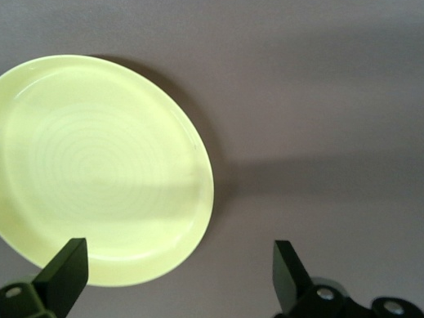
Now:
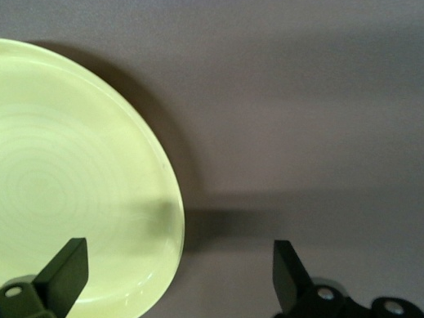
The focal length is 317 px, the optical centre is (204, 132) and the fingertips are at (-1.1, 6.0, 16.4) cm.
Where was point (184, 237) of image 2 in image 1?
[213, 201]
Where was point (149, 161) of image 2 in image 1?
[184, 143]
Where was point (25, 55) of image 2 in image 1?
[87, 65]
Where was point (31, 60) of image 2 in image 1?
[92, 69]
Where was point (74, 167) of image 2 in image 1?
[124, 151]
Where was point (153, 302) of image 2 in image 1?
[185, 255]
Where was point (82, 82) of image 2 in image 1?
[131, 84]
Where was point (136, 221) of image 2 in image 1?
[173, 191]
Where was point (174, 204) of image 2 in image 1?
[205, 177]
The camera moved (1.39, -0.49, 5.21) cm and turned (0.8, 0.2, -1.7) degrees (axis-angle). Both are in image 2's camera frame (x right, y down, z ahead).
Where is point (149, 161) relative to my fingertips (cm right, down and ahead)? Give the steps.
Same point in image 1: (184, 143)
Lens distortion: small
Corrected for the turn = (184, 143) rotated by (-0.8, -0.2, 1.7) degrees = (182, 147)
Parallax in x = 182 − 149 = 33 px
Pixels from centre = 182 − 204 = -22 px
Depth = (focal length × move right − pixels from centre × move ahead) / parallax = (317 × 1.39 − (-22) × 5.21) / 33 = (440.63 − (-114.62)) / 33 = 555.25 / 33 = 16.8 cm
Right of the camera = (x − centre x) × depth / focal length = (149 − 204) × 16.8 / 317 = -2.9 cm
Down from the camera = (y − centre y) × depth / focal length = (161 − 132) × 16.8 / 317 = 1.5 cm
Offset = (right, down, depth) − fingertips = (-2.9, 1.5, 16.8) − (-1.1, 6.0, 16.4) = (-1.8, -4.5, 0.4) cm
If I closed now, would that point be between the fingertips? no
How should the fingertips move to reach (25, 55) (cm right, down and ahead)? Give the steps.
Same point in image 1: (87, 65)
Lens distortion: small
Corrected for the turn = (87, 65) rotated by (-0.8, -0.2, 1.7) degrees = (88, 66)
Parallax in x = 88 − 25 = 63 px
Pixels from centre = 88 − 204 = -116 px
Depth = (focal length × move right − pixels from centre × move ahead) / parallax = (317 × 1.39 − (-116) × 5.21) / 63 = (440.63 − (-604.36)) / 63 = 1044.99 / 63 = 16.6 cm
Right of the camera = (x − centre x) × depth / focal length = (25 − 204) × 16.6 / 317 = -9.4 cm
Down from the camera = (y − centre y) × depth / focal length = (55 − 132) × 16.6 / 317 = -4.0 cm
Offset = (right, down, depth) − fingertips = (-9.4, -4.0, 16.6) − (-1.1, 6.0, 16.4) = (-8.3, -10.0, 0.2) cm
If I closed now, would that point be between the fingertips? no
